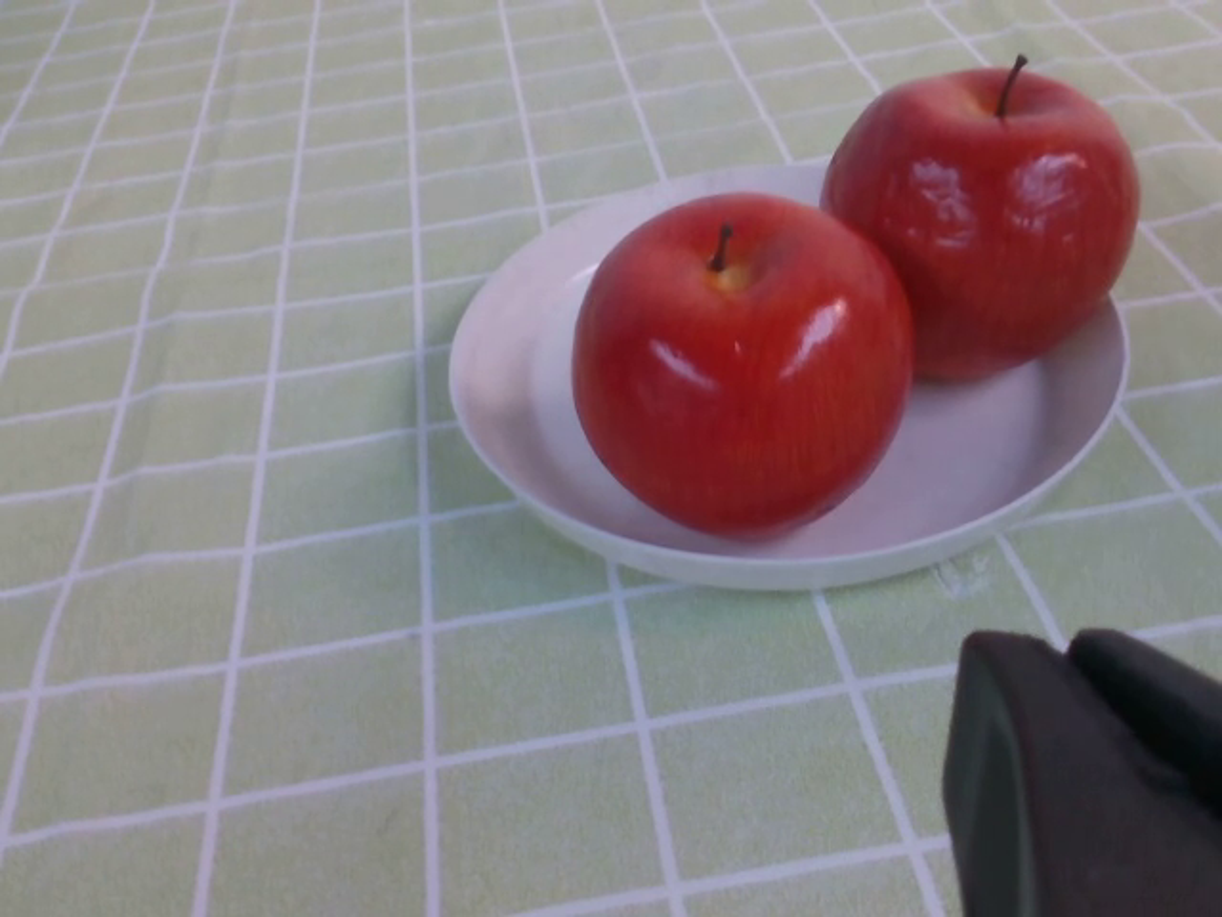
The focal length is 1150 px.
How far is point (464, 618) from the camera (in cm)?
29.0
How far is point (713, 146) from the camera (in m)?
0.458
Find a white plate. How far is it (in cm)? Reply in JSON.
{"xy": [978, 453], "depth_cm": 30.9}
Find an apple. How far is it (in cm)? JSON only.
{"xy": [745, 335], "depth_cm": 24.5}
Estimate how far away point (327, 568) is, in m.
0.309
